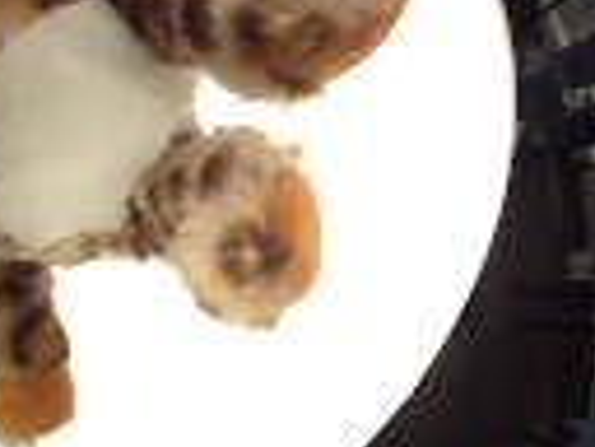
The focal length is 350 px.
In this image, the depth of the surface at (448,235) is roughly 23.6 cm.
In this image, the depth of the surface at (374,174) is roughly 22.0 cm.
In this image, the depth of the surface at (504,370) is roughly 121.5 cm.
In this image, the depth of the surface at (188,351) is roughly 16.7 cm.
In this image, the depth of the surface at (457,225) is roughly 24.0 cm.
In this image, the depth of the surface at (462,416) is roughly 111.0 cm.
